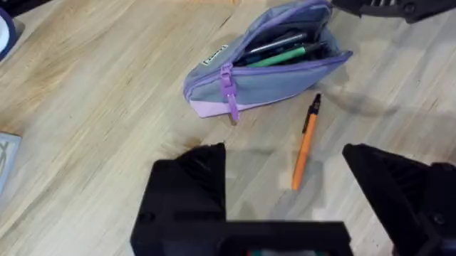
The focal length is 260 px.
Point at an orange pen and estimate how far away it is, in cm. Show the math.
Position in the image: (306, 143)
Opposite edges: (294, 190), (316, 94)
Apparent size = √((316 − 294)² + (190 − 94)²) = 98 px
Physical size ≈ 14.8 cm
Distance = focal length × physical size ÷ apparent size = 260 × 14.8 ÷ 98 = 39.3 cm
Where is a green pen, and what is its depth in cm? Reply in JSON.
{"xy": [285, 55], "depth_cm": 35.5}
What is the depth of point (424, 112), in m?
0.39
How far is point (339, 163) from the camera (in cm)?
37.9
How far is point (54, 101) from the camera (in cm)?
39.0
